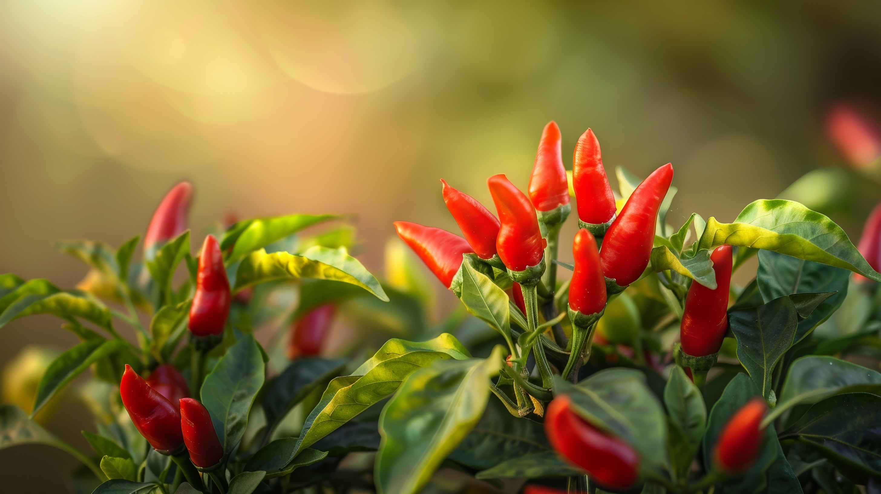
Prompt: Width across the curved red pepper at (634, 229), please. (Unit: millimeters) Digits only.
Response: 13

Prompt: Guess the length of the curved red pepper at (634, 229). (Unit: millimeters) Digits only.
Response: 39

